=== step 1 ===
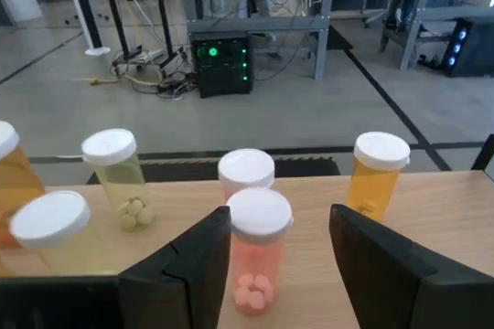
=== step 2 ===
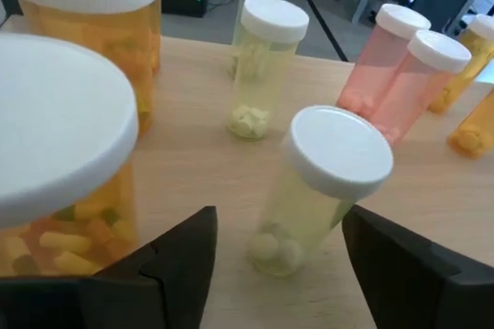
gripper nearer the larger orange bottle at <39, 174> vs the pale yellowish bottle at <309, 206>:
pale yellowish bottle
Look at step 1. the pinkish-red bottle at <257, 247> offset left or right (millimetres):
left by 8
